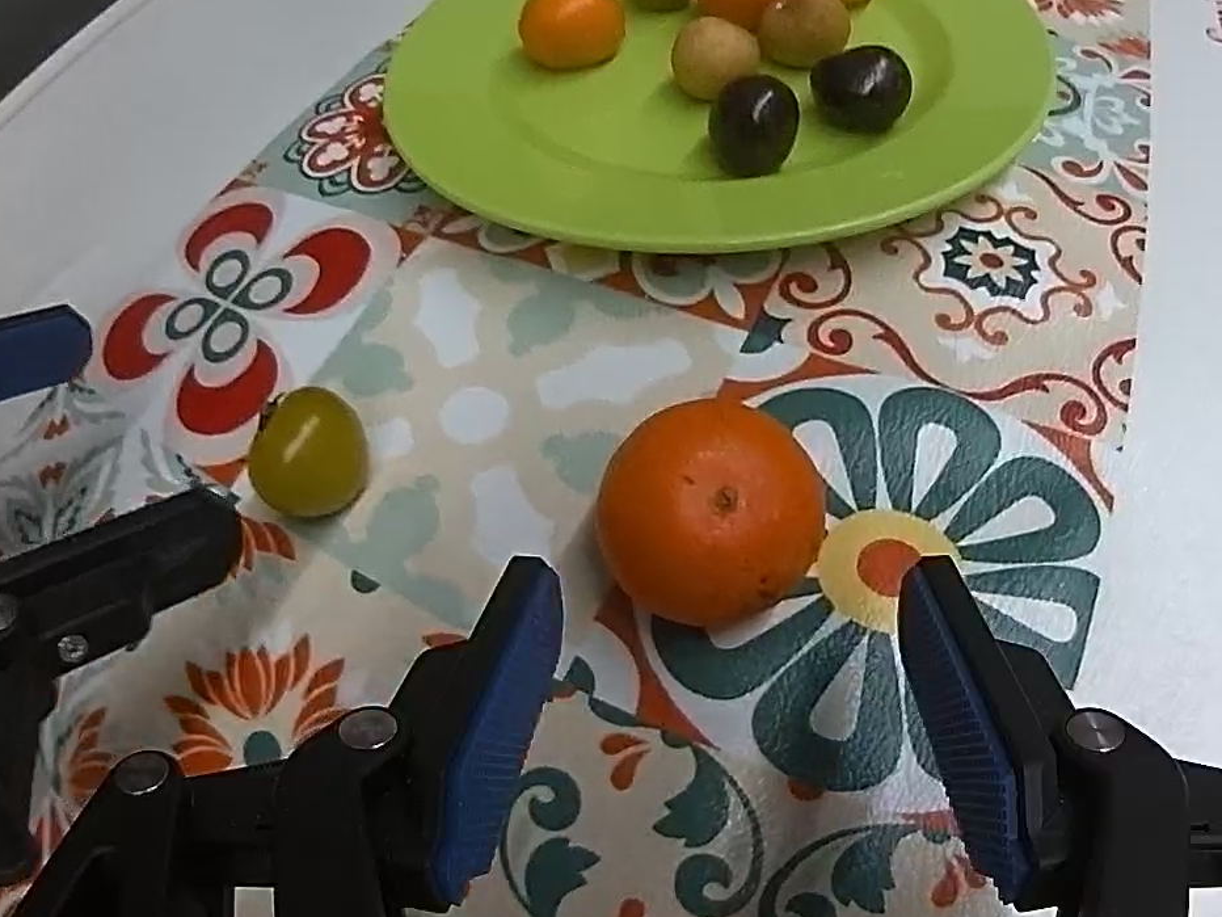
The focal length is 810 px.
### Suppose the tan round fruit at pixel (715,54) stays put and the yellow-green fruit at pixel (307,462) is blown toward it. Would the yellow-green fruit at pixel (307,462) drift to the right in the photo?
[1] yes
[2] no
[1]

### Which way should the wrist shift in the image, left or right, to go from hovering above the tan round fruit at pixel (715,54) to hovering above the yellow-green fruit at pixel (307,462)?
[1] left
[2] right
[1]

